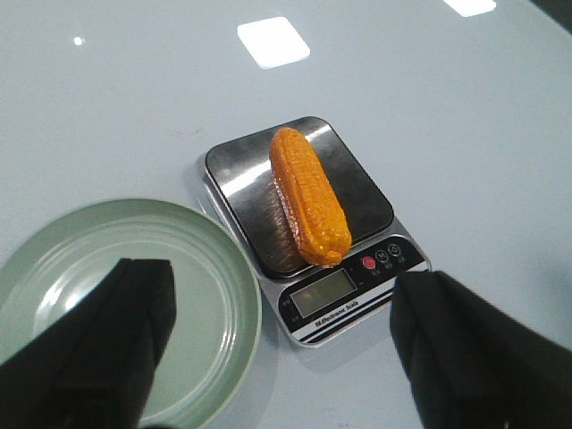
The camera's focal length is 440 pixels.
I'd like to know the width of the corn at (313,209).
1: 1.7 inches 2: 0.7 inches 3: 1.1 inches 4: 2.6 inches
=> 1
